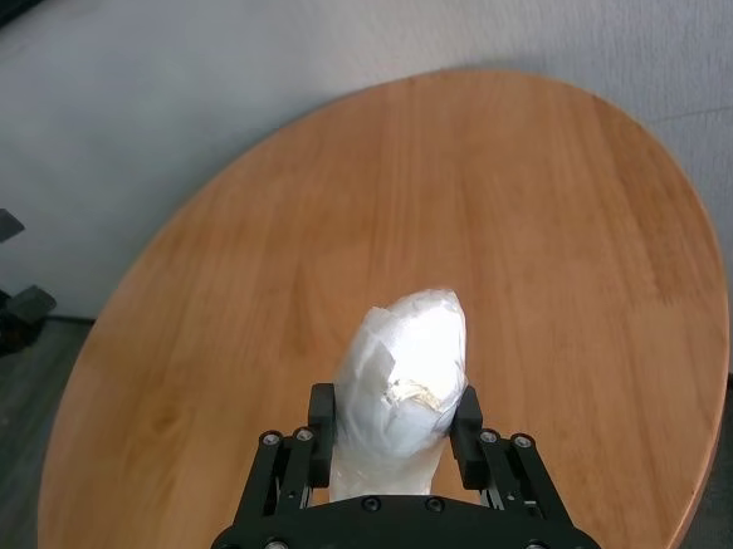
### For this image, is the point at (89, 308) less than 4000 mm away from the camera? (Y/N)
Y.

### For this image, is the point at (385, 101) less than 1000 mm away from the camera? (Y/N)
Y.

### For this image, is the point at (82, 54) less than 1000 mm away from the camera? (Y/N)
Y.

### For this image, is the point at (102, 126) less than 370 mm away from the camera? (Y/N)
N.

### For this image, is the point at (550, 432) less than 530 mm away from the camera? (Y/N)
Y.

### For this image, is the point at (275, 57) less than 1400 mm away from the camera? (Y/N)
Y.

